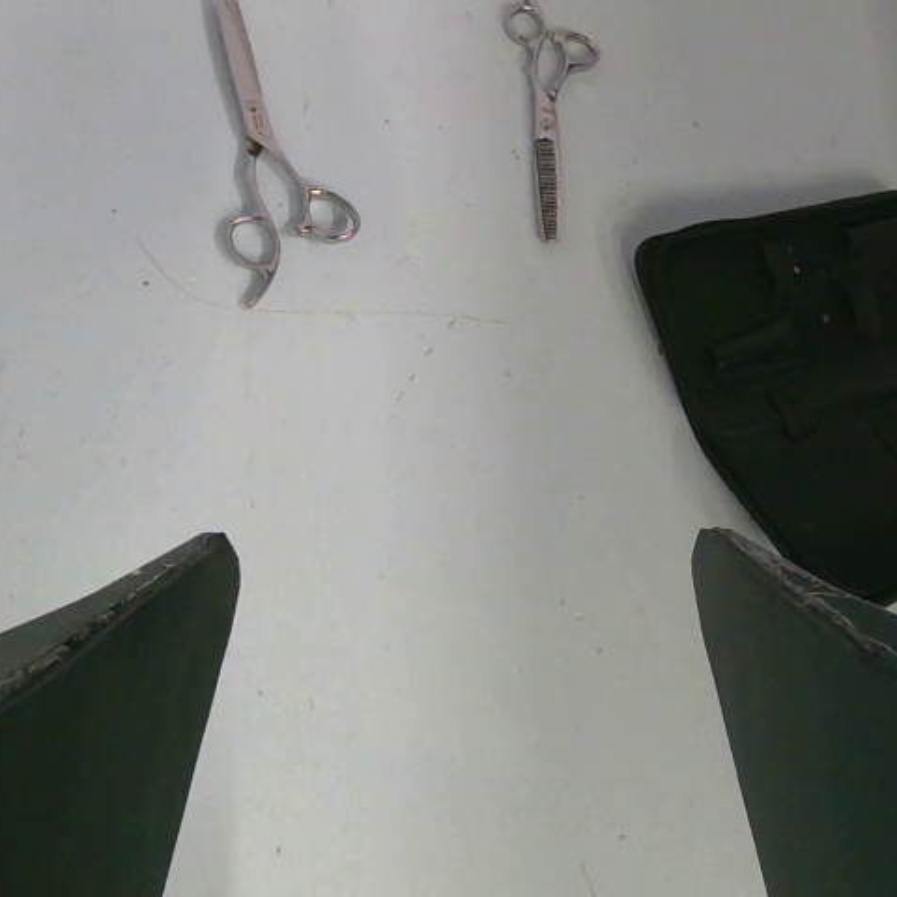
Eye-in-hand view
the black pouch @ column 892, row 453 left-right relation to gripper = right
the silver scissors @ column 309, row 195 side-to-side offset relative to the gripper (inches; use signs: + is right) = -2.8
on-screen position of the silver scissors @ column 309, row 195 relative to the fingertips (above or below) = above
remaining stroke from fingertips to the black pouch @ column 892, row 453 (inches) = 7.2
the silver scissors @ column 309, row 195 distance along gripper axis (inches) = 9.6
